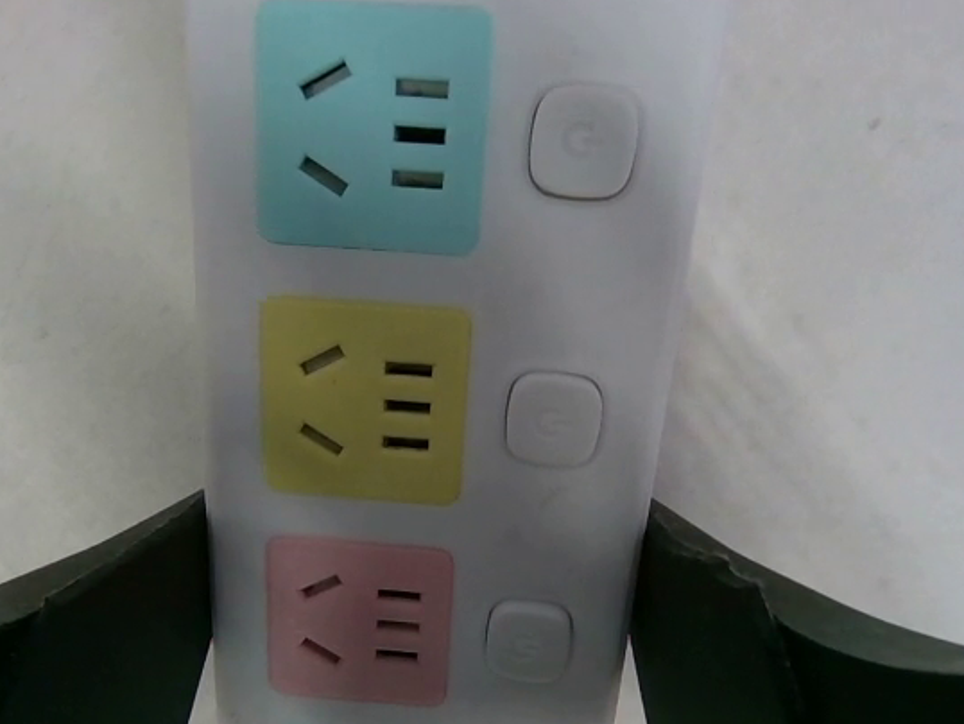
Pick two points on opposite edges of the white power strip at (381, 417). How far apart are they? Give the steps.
True size ≈ 7.1 cm
Edges: (212, 417), (662, 417)
Apparent size = 662 - 212 = 450 px
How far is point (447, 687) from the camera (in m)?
0.12
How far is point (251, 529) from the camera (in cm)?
11.6
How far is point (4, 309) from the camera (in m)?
0.14
